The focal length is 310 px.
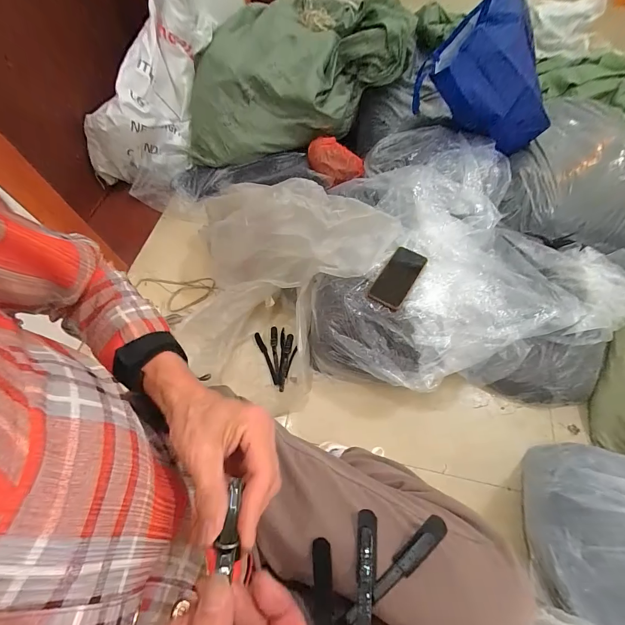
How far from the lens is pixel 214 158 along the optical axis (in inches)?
41.26

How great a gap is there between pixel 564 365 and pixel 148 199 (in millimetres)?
1235

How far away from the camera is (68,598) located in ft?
0.45

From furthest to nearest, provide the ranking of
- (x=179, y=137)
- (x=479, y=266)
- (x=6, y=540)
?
(x=179, y=137) → (x=479, y=266) → (x=6, y=540)

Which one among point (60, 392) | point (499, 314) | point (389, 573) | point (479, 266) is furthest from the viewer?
point (479, 266)

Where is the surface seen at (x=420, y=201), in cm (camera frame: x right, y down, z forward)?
(24.3, -25.0, 69.9)

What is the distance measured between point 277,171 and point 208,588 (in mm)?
1059

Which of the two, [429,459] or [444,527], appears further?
[429,459]

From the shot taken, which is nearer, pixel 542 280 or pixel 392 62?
pixel 542 280

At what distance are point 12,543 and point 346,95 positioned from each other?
124.3 centimetres

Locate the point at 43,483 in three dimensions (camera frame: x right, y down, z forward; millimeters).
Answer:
(-119, 75, 137)

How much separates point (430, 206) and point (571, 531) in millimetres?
646

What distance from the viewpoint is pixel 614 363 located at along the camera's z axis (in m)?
0.71

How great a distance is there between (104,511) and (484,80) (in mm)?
1356

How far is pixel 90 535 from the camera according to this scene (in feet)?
0.48

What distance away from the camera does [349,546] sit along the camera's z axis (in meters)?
0.28

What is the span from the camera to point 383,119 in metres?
1.05

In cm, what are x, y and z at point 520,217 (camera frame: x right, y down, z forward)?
(56.2, -25.7, 84.1)

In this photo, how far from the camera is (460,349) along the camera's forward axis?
0.61 meters

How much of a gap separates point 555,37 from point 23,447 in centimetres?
222.3

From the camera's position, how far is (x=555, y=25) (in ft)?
4.67

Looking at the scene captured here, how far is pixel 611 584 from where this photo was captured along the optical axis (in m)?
0.46
